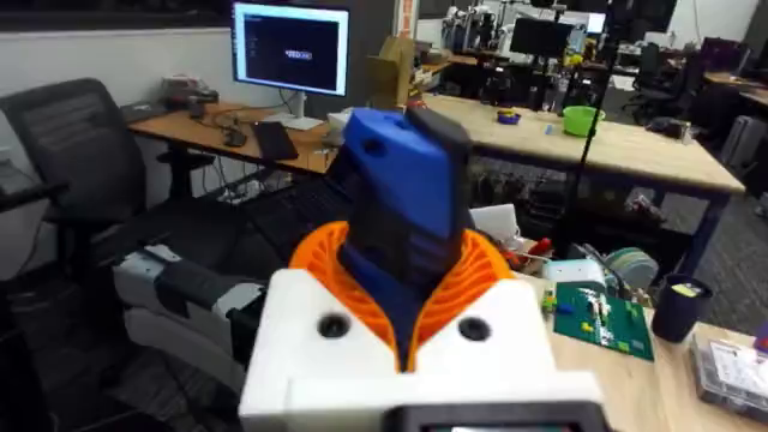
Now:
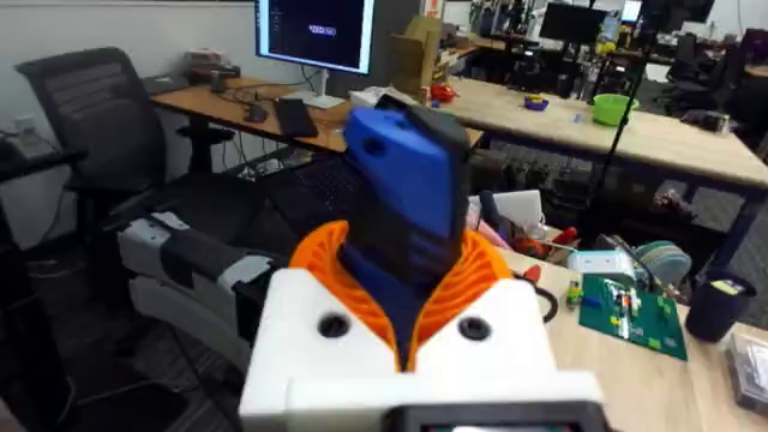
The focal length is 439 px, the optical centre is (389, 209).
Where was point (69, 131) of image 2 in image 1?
[48, 163]
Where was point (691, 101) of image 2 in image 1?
[657, 108]
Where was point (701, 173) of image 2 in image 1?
[668, 179]
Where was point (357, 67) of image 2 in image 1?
[333, 89]
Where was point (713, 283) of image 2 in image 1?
[673, 287]
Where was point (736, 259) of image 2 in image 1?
[705, 259]
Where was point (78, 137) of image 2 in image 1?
[58, 168]
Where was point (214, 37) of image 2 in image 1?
[190, 63]
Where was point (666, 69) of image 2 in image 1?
[631, 79]
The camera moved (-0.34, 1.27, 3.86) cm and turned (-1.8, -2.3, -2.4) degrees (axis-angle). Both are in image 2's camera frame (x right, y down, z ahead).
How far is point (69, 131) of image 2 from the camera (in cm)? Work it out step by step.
In image 1: (48, 163)
Lens distortion: small
With the camera's turn undone = (48, 163) rotated by (1.8, 2.3, 2.4) degrees = (76, 137)
Disparity in x = 76 - 69 = 7 px, too small to triangulate
Estimated depth: about 148.5 cm
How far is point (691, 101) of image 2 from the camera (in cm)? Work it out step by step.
In image 1: (657, 108)
Lens distortion: small
With the camera's turn undone = (657, 108) rotated by (1.8, 2.3, 2.4) degrees = (688, 103)
Disparity in x = 688 - 691 = -3 px, too small to triangulate
Estimated depth: about 587.5 cm
